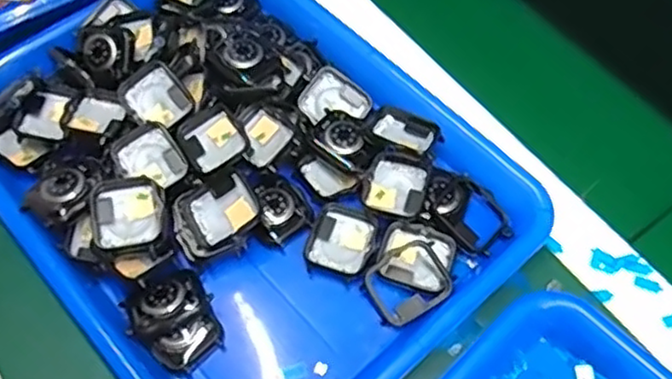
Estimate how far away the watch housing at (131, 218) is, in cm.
38.8
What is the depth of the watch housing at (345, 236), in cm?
40.8
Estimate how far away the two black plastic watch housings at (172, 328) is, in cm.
37.6
